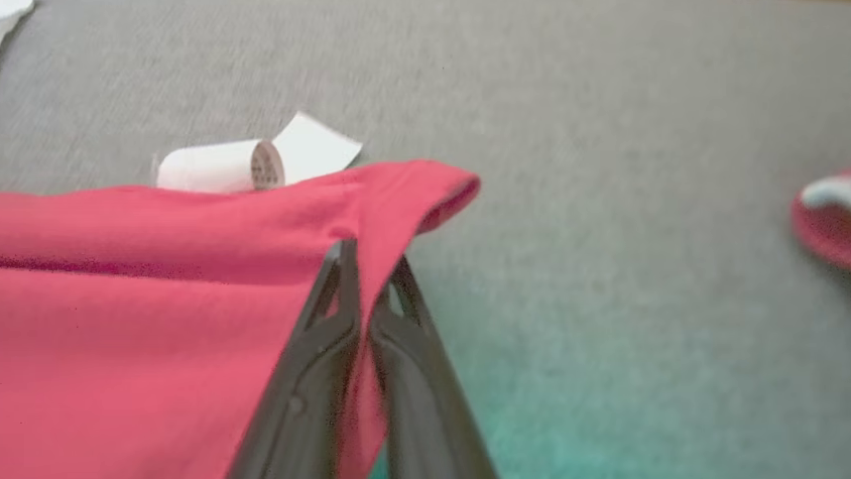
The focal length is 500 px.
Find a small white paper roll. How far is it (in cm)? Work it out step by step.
Location: (239, 165)
Edges: (156, 177), (280, 161)
Size in pixels = √((280 - 156)² + (177 - 161)²) = 125 px
Actual size ≈ 3.1 cm
Distance = focal length · actual size / size in pixels = 500 · 3.1 / 125 = 12.4 cm
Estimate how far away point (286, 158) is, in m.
0.145
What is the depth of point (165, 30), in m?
0.204
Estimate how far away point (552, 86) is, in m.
0.173
